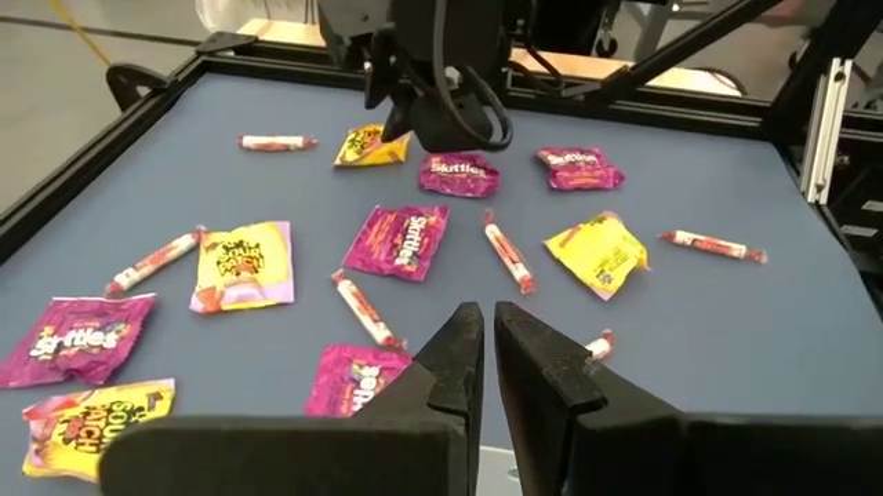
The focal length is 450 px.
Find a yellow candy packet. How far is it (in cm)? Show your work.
Position in the image: (596, 248)
Endpoints: (574, 272), (626, 232)
Size in the image = √((626 − 574)² + (272 − 232)²) = 66 px
Actual size ≈ 5.7 cm
Depth = focal length × actual size / size in the image = 450 × 5.7 / 66 = 38.9 cm
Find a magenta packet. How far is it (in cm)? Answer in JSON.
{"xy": [77, 343], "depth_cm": 30.8}
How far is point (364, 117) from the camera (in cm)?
52.9
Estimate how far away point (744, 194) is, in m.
0.469
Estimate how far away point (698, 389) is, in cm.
31.6
